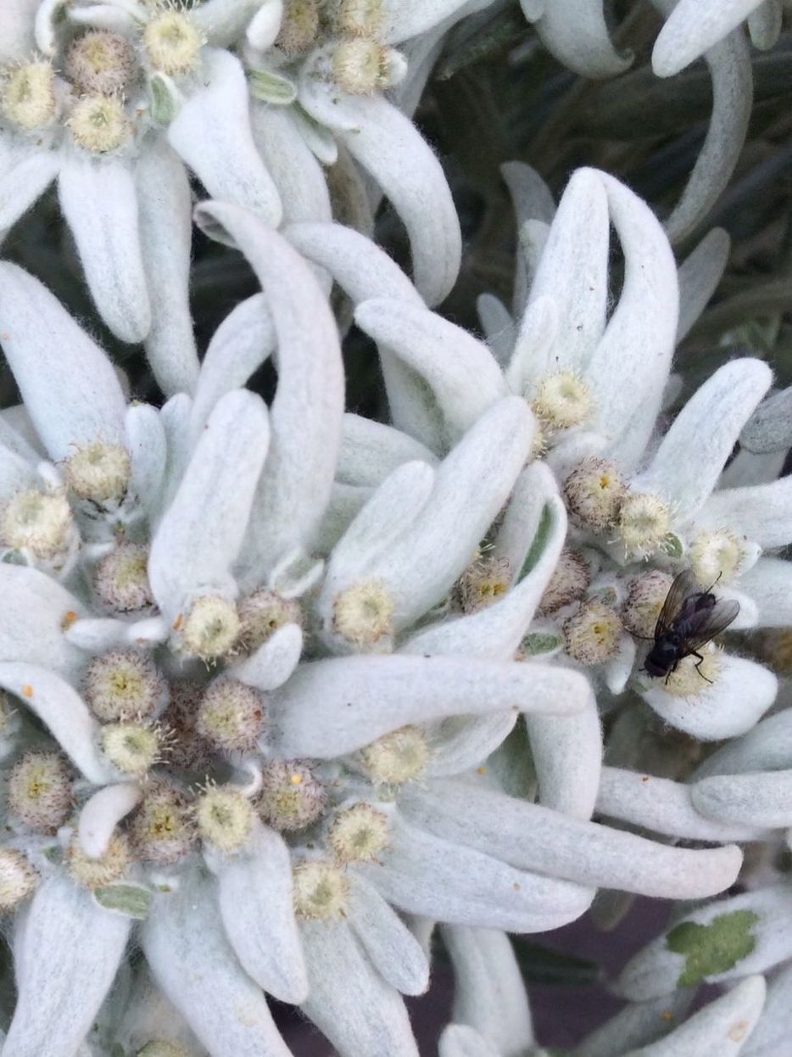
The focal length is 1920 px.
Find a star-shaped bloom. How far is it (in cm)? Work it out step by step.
Position in the image: (598, 441)
Endpoints: (340, 233), (758, 716)
Size in pixels = √((758 - 340)² + (716 - 233)²) = 639 px
Real size ≈ 4.4 cm
Depth = focal length × real size / size in pixels = 1920 × 4.4 / 639 = 13.2 cm
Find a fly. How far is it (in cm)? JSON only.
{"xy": [688, 625], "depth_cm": 12.4}
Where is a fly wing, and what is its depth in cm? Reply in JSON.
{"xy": [677, 601], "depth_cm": 12.6}
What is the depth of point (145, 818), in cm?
11.9
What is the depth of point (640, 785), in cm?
13.4
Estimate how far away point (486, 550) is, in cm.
12.7
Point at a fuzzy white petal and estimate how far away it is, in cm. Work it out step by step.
Position in the image: (295, 392)
Endpoints: (276, 233), (304, 545)
Size in pixels = √((304 - 276)² + (545 - 233)²) = 313 px
Real size ≈ 1.9 cm
Depth = focal length × real size / size in pixels = 1920 × 1.9 / 313 = 11.7 cm
